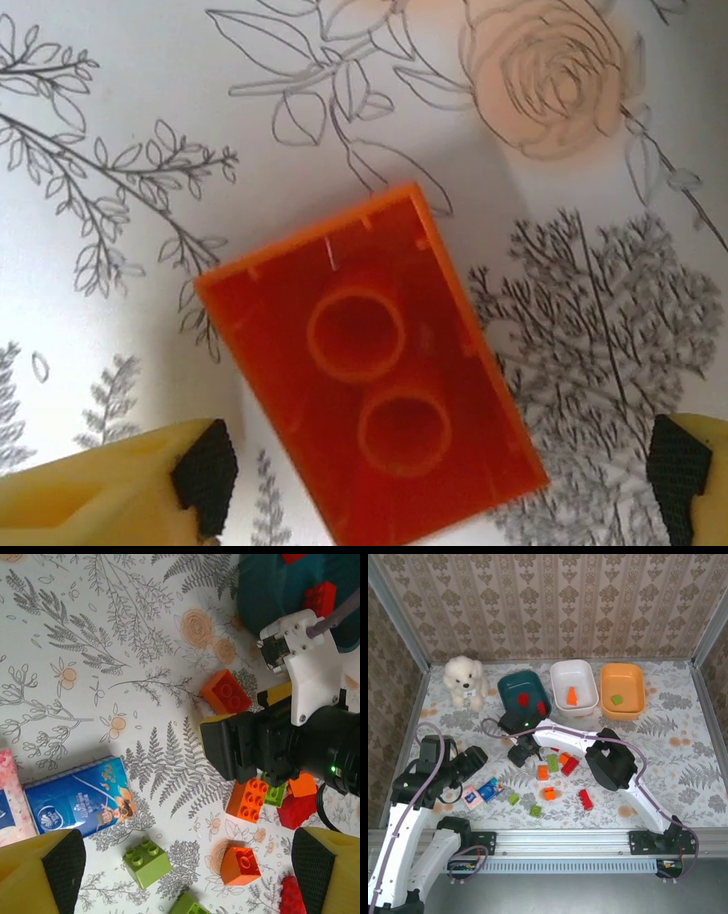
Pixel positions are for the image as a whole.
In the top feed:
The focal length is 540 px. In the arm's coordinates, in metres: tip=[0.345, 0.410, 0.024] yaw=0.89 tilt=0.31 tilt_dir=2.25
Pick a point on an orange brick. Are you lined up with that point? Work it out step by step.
Orange brick: pixel (370, 388)
Spot straight below the gripper: (442, 442)
Offset right in the picture: about -0.011 m
Offset up in the picture: about 0.015 m
Picture right, in the arm's axes = (cos(yaw), sin(yaw)) = (cos(0.89), sin(0.89)) = (0.629, 0.777)
Picture up, in the arm's axes = (-sin(yaw), cos(yaw)) = (-0.777, 0.629)
Move = offset right * picture right + offset up * picture up = -0.011 * (0.629, 0.777) + 0.015 * (-0.777, 0.629) = (-0.019, 0.001) m
Target = tip + move = (0.345, 0.410) + (-0.019, 0.001) = (0.326, 0.411) m
Distance to move = sqrt((-0.019)^2 + 0.001^2) = 0.019 m
Lined up (within 0.02 m)? 0.019 < 0.02, so yes
